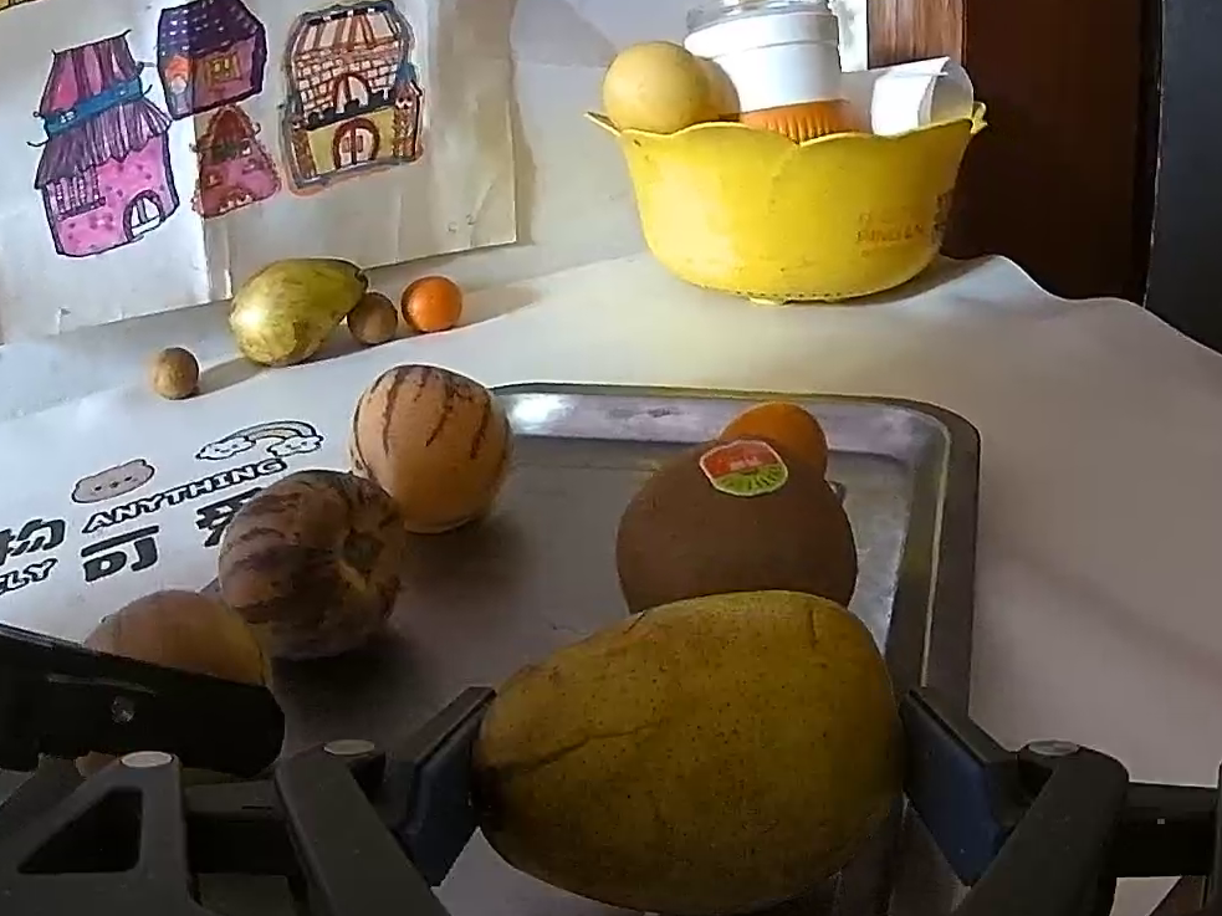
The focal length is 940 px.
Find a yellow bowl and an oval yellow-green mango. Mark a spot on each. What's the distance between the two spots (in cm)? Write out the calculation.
Yellow bowl: pixel (751, 211), depth ~ 43.2 cm
Oval yellow-green mango: pixel (702, 756), depth ~ 11.3 cm
Offset across the image ~ 16.5 cm
Depth offset = 43.2 - 11.3 = 31.9 cm
Straight-line distance = sqrt(offset across the image**2 + depth offset**2) = sqrt(16.5**2 + 31.9**2) = 35.9 cm
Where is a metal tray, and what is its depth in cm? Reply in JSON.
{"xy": [516, 588], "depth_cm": 26.2}
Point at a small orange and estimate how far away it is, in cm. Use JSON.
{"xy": [433, 301], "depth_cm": 47.2}
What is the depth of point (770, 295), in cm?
47.4
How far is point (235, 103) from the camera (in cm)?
41.5
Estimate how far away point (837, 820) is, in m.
0.12
